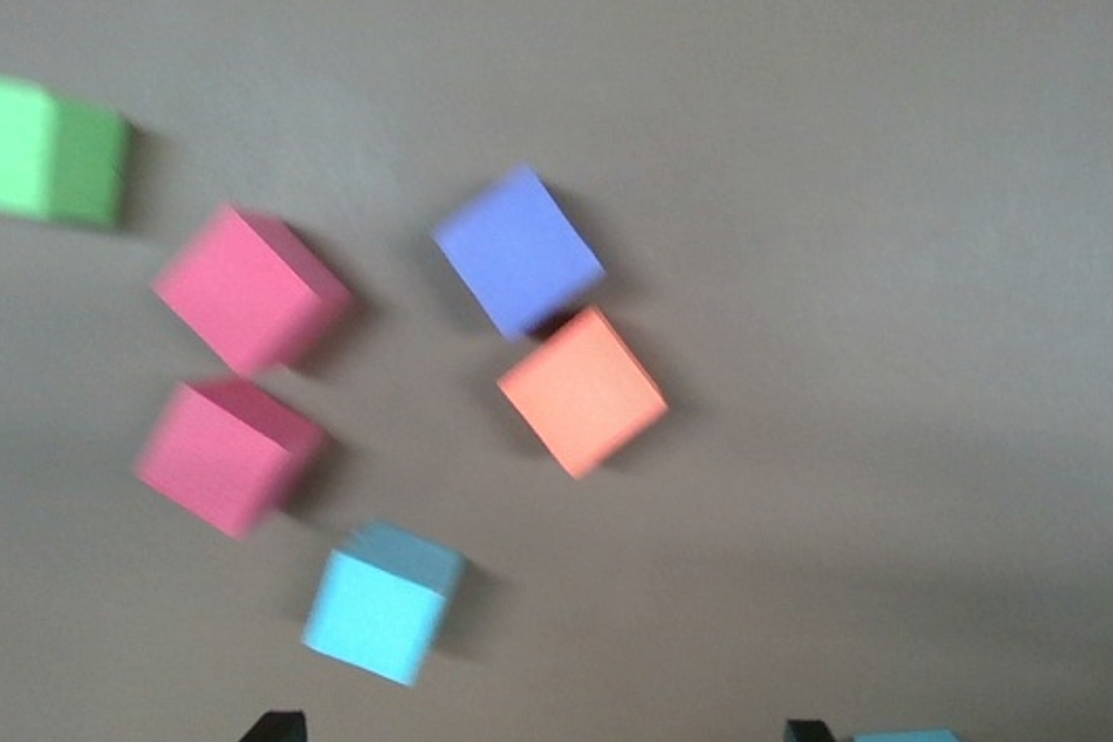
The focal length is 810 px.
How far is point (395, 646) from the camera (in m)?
0.439
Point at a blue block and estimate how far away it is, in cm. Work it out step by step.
Position in the image: (514, 247)
Endpoints: (478, 196), (558, 309)
Apparent span = √((558 - 478)² + (309 - 196)²) = 138 px
True span ≈ 6.6 cm
Distance = focal length · true span / apparent span = 810 · 6.6 / 138 = 38.7 cm
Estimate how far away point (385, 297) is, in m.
0.464
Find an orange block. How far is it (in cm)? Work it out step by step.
Position in the image: (583, 393)
Endpoints: (545, 343), (623, 444)
Apparent span = √((623 - 545)² + (444 - 343)²) = 128 px
True span ≈ 6.5 cm
Distance = focal length · true span / apparent span = 810 · 6.5 / 128 = 41.1 cm
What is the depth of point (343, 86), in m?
0.440
